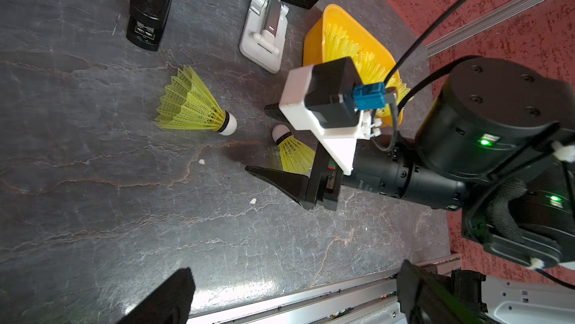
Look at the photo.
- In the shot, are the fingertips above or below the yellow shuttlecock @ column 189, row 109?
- In the shot, the fingertips are below the yellow shuttlecock @ column 189, row 109.
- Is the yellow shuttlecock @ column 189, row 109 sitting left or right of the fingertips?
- From what I can see, left.
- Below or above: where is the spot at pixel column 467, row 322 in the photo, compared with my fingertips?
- The spot at pixel column 467, row 322 appears below the fingertips in the photo.
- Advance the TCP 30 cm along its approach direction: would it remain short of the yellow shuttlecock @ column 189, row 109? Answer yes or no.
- no
